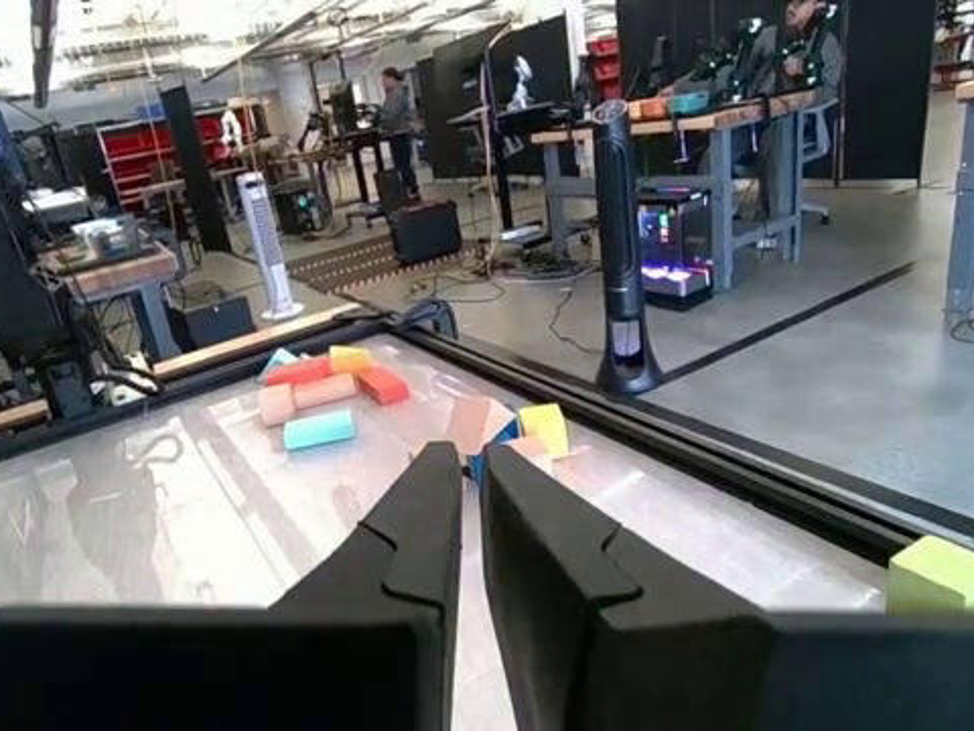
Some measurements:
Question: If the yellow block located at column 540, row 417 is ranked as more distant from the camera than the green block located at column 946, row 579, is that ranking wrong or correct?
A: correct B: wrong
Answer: A

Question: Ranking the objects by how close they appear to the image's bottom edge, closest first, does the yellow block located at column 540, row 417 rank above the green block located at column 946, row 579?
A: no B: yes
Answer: A

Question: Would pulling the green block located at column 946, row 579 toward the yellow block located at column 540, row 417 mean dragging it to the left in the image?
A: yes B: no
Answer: A

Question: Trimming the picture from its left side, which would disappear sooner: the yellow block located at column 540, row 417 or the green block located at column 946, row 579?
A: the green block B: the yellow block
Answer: B

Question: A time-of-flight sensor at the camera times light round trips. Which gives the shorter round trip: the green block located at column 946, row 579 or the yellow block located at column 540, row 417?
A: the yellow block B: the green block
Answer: B

